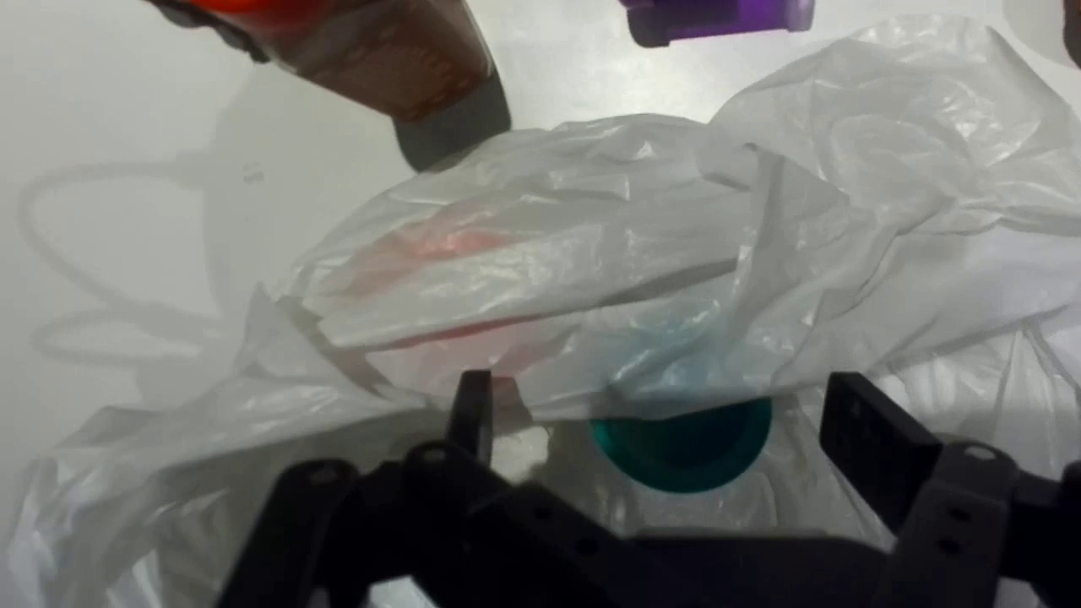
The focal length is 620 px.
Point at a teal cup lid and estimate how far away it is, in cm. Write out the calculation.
Location: (688, 453)
Endpoints: (611, 460), (765, 440)
Apparent size = √((765 − 611)² + (460 − 440)²) = 155 px
True size ≈ 4.3 cm
Distance from the camera = focal length × true size / apparent size = 620 × 4.3 / 155 = 17.2 cm
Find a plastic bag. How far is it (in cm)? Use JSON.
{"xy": [659, 256], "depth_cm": 15.1}
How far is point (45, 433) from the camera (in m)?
0.319
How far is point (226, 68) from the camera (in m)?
0.269
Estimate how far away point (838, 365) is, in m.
0.151
